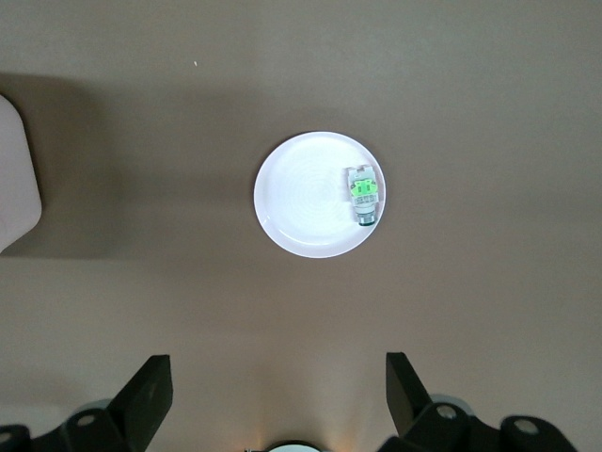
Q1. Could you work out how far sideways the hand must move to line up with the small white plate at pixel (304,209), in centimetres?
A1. right 1.6 centimetres

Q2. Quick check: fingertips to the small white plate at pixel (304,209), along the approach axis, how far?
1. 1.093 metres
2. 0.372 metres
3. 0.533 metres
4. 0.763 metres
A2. 2

